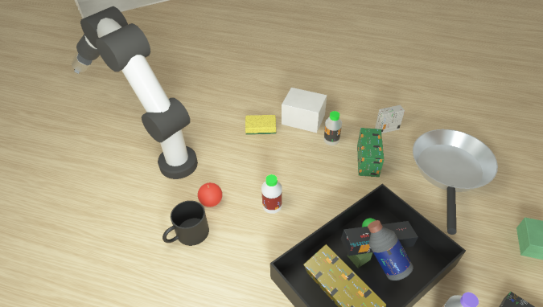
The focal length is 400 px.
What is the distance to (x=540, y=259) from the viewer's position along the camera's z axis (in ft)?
3.246

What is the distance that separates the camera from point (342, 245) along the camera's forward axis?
1.027m

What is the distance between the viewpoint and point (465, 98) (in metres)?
1.433

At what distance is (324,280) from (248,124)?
602 millimetres

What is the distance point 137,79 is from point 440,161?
0.898 metres

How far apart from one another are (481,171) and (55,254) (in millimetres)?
1204

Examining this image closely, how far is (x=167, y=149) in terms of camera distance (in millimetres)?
1135

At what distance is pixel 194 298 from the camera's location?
940 millimetres

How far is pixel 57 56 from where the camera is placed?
1658 mm

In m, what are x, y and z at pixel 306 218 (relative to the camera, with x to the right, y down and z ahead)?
(0.094, 0.176, 1.091)

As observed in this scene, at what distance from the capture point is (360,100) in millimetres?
1436

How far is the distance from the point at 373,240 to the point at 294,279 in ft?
0.708

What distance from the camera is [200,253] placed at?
1.022 metres

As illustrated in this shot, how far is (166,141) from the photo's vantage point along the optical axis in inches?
43.81

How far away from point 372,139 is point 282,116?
307mm

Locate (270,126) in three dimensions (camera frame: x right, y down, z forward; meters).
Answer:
(-0.002, -0.087, 1.306)

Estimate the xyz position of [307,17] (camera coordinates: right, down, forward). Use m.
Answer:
(0.165, -0.618, 1.850)
